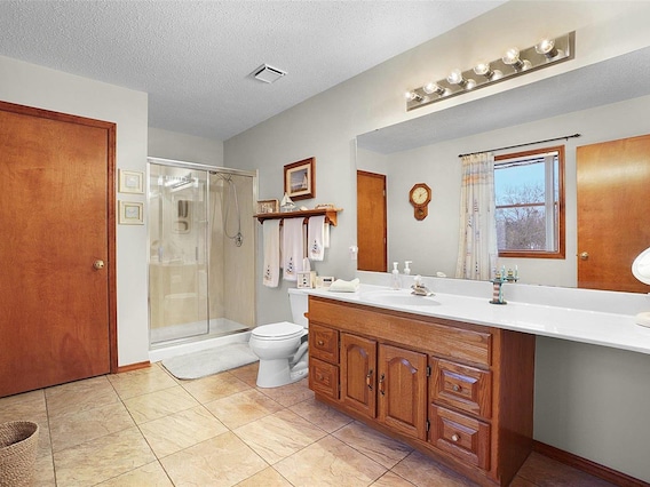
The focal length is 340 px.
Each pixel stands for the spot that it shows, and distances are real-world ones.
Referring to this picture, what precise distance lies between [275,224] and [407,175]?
5.14ft

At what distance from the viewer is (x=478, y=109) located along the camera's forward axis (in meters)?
2.00

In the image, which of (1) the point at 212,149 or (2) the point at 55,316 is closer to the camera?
(2) the point at 55,316

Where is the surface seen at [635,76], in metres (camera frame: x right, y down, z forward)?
(1.36, -0.74, 1.54)

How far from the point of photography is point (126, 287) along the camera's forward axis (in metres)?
2.87

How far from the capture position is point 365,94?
8.60ft

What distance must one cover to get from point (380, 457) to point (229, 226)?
2.99 metres

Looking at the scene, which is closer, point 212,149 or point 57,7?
point 57,7

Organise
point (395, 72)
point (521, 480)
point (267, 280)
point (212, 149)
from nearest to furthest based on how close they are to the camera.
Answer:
1. point (521, 480)
2. point (395, 72)
3. point (267, 280)
4. point (212, 149)

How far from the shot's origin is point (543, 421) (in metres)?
1.78

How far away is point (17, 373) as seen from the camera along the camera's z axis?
240 cm

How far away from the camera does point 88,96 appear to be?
267 centimetres

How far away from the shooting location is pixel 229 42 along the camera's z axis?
2195mm

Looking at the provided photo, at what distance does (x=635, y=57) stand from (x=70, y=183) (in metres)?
3.56

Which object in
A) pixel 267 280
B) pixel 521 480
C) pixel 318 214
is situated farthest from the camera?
pixel 267 280

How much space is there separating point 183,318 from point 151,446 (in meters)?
2.18

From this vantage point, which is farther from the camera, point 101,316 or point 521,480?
point 101,316

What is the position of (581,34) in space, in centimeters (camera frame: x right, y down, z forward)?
(121, -99, 165)

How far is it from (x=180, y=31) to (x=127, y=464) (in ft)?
8.14

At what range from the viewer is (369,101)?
2.60 meters

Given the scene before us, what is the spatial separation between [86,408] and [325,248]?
2.08 m

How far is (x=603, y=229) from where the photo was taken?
5.30 ft

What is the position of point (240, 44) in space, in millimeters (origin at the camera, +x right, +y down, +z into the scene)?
(-562, -1328, 2214)
